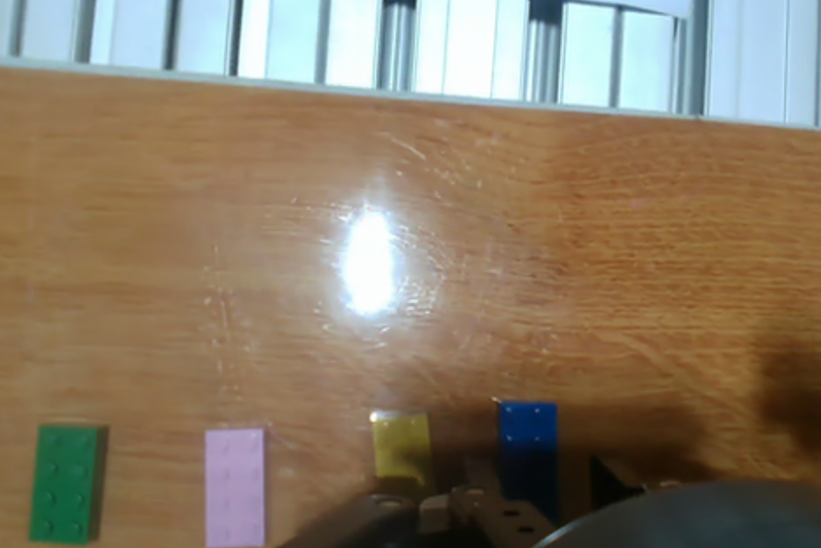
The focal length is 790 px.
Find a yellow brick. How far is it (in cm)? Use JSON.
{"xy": [398, 445], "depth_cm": 22.8}
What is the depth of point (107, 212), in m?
0.235
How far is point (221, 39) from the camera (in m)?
0.243
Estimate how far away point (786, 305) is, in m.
0.238
